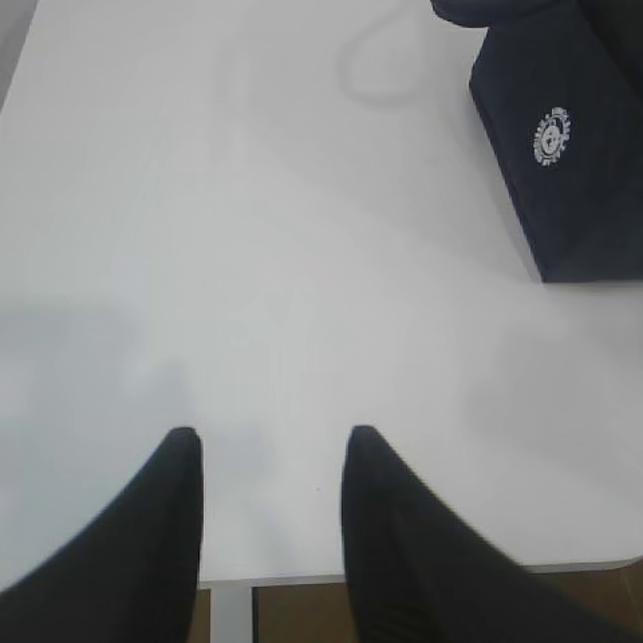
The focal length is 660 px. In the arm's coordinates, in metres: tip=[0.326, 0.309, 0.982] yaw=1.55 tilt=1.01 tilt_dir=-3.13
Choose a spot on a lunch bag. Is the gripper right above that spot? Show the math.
Lunch bag: at (580, 149)
Going straight down, the gripper lands: below the picture
Error right in the picture ≈ 0.173 m
Error up in the picture ≈ 0.255 m
Picture right, in the arm's axes = (cos(yaw), sin(yaw)) = (cos(1.55), sin(1.55)) = (0.021, 1.000)
Picture up, in the arm's axes = (-sin(yaw), cos(yaw)) = (-1.000, 0.021)
Move = error right · picture right + error up · picture up = 0.173 · (0.021, 1.000) + 0.255 · (-1.000, 0.021) = (-0.251, 0.178) m
Goal = tip + move = (0.326, 0.309) + (-0.251, 0.178) = (0.075, 0.487) m
Distance to move = √((-0.251)² + 0.178²) = 0.308 m
Lined up (within 0.02 m)? 0.308 ≥ 0.02, so no
